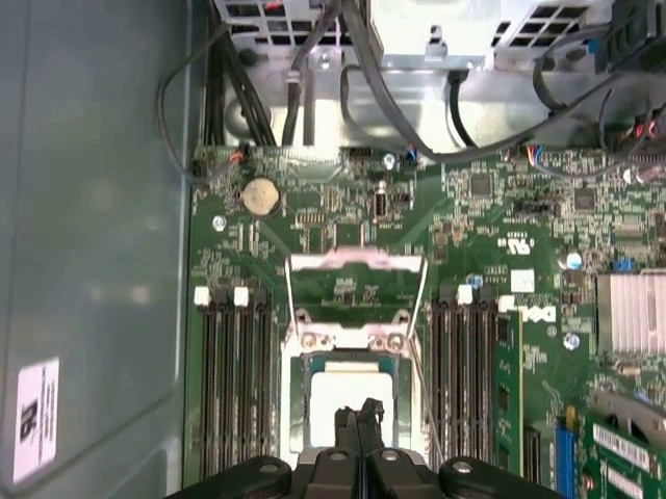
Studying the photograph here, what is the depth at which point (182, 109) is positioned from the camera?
0.223 meters

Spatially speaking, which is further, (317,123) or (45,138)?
(317,123)

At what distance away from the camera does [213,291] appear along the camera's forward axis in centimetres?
21.4

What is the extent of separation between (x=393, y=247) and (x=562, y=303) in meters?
0.099

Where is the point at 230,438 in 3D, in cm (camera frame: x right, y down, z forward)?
(-5.5, 10.0, 22.3)

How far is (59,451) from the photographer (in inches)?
4.99

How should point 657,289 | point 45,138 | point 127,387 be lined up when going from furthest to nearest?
1. point 657,289
2. point 127,387
3. point 45,138

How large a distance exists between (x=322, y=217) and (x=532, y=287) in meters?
0.123

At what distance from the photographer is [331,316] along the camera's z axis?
22.9 cm

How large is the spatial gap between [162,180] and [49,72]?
81mm

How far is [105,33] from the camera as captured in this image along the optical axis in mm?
153

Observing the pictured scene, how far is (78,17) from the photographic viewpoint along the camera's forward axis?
0.451 ft

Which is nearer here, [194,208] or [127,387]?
[127,387]

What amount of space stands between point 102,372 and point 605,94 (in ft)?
0.923

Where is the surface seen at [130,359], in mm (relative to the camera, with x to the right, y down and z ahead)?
(-84, 44, 172)

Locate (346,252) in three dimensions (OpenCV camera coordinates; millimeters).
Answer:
(8, -2, 227)

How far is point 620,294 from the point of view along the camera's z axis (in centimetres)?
21.6

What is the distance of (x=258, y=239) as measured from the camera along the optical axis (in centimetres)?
23.2

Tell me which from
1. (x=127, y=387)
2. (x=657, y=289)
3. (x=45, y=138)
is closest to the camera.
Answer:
(x=45, y=138)

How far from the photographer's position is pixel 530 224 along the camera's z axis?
231 millimetres

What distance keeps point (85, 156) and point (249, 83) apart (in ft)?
0.422

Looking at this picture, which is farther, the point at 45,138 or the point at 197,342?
the point at 197,342

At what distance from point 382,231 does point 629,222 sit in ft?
0.458
